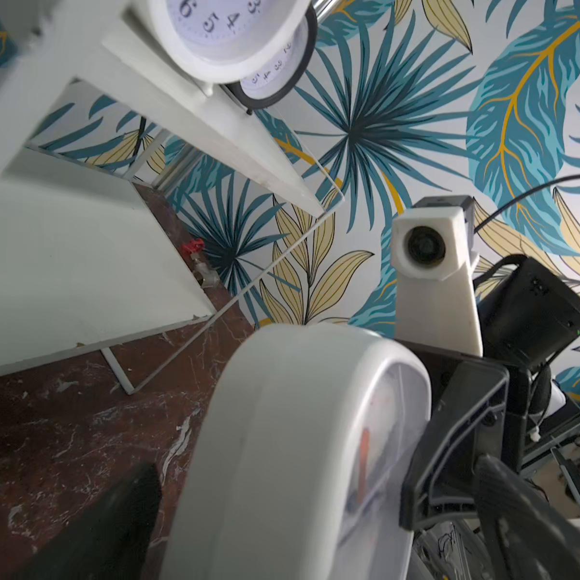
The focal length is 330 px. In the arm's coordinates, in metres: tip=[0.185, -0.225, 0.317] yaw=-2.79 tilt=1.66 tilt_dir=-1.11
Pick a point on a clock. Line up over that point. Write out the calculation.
Clock: at (221, 39)
Where the gripper would land: below the picture
Error right in the picture ≈ -0.132 m
Error up in the picture ≈ 0.109 m
Picture right, in the arm's axes = (cos(yaw), sin(yaw)) = (cos(-2.79), sin(-2.79)) = (-0.939, -0.344)
Picture up, in the arm's axes = (-sin(yaw), cos(yaw)) = (0.344, -0.939)
Move = error right × picture right + error up × picture up = -0.132 × (-0.939, -0.344) + 0.109 × (0.344, -0.939) = (0.161, -0.057) m
Target = tip + move = (0.185, -0.225) + (0.161, -0.057) = (0.346, -0.282) m
Length of the move = √(0.161² + (-0.057)²) = 0.171 m
Lined up before the move (within 0.02 m)? 0.171 ≥ 0.02, so no
